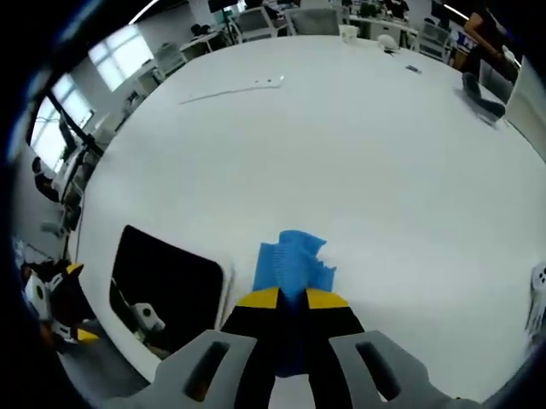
**Question:** How much distance separates the camera from the blue cleaning cloth @ (292,258) (millimetres)? Answer in JSON.
**Answer:** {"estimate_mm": 110}

**Question:** Compute the depth of the point at (264,54) in camera coordinates. Report lengths in millimetres. Answer in JSON.
**Answer:** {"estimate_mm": 453}

**Question:** Depth ordering question: the point at (362,214) in front of the point at (277,109) relative to the camera? Answer in JSON.
**Answer:** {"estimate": true}

**Question:** Could you figure out which of the point at (333,307) and the point at (345,211) is farther away? Answer in JSON.
**Answer:** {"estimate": "point at (345,211)"}

